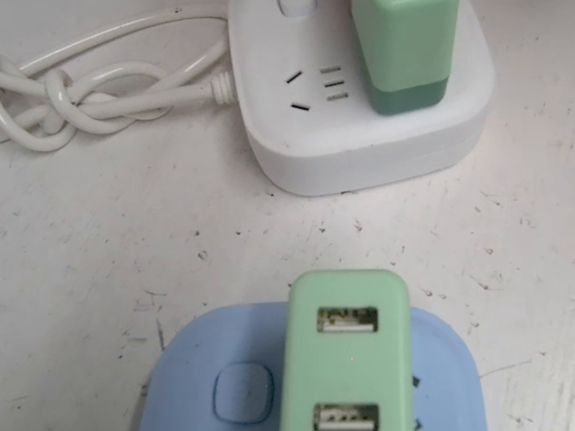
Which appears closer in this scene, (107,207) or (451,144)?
(451,144)

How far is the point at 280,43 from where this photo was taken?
0.198 metres

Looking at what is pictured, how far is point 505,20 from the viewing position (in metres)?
0.224

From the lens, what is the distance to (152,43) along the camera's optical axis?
0.823 ft

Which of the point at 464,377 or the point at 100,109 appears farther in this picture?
the point at 100,109

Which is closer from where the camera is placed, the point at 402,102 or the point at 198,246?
the point at 402,102

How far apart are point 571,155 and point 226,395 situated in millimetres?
160

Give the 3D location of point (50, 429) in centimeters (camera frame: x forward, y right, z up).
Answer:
(17.6, -7.9, -6.9)

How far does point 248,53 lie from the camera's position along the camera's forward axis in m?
0.197

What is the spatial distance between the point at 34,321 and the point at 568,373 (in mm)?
194

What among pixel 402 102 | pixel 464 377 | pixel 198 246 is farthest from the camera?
pixel 198 246

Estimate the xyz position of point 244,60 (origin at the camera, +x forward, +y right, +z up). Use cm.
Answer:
(19.6, -1.5, 5.6)

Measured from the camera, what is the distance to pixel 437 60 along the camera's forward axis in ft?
0.500

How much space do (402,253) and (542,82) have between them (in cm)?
10.1

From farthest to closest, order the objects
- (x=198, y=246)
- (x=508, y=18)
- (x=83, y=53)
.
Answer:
(x=83, y=53)
(x=508, y=18)
(x=198, y=246)

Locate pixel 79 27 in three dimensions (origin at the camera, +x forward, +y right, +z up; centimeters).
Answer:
(26.4, -10.0, 8.6)

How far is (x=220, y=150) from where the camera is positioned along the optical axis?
0.217 meters

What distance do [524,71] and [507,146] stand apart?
0.130ft

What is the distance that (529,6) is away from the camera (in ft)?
0.739

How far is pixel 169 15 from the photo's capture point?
254 millimetres

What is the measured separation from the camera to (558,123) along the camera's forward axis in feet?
0.641

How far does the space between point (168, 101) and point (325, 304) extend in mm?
146

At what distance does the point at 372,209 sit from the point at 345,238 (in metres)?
0.016
